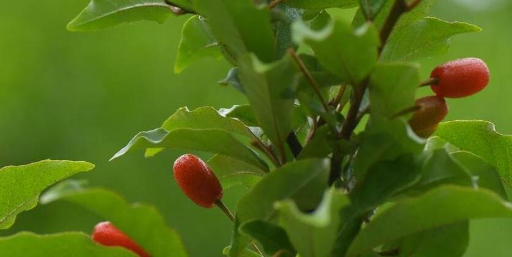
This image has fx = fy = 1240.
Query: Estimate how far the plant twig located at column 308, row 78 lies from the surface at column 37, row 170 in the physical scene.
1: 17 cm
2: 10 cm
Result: 2
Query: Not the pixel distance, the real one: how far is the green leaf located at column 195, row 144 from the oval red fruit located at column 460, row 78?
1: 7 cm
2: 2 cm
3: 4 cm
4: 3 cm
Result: 1
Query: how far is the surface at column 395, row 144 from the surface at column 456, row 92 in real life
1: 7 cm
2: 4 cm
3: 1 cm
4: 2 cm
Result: 2
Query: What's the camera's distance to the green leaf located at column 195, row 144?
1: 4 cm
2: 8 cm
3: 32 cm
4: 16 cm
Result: 3
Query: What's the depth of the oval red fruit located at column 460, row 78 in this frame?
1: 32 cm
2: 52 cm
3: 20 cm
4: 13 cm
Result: 1
